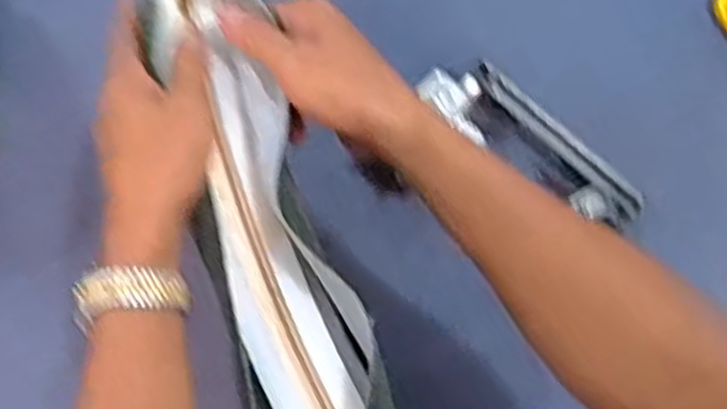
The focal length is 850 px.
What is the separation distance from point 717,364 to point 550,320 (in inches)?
3.22

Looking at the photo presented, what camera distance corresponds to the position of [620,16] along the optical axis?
0.753 m

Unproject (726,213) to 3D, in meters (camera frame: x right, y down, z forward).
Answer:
(0.308, 0.007, 0.744)

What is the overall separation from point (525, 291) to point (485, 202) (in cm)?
5.2

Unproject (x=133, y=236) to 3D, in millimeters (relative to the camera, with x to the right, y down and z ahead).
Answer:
(-119, 16, 432)

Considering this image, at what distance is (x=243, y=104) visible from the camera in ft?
1.620

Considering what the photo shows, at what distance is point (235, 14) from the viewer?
0.486 metres

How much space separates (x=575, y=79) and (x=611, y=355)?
0.383 metres

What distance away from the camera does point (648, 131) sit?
75.5 cm

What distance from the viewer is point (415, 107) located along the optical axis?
1.540ft

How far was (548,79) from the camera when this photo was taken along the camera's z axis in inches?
30.75

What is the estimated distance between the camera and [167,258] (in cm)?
44.0

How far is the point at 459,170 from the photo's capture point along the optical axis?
46.2 cm

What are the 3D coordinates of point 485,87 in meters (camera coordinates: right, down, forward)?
(0.100, -0.097, 0.707)

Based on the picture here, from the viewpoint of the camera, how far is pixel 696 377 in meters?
0.425

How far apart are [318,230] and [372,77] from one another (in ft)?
0.778
